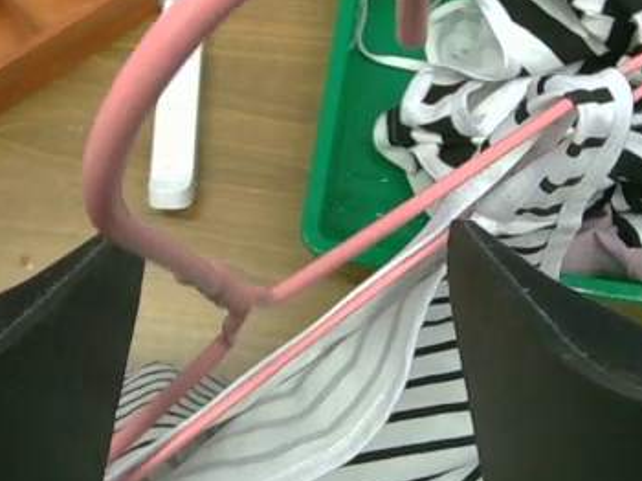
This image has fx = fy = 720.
1. How far are the pincers' tips from the bold black-and-white striped garment @ x=571, y=2?
a) 33.8 cm
b) 57.1 cm
a
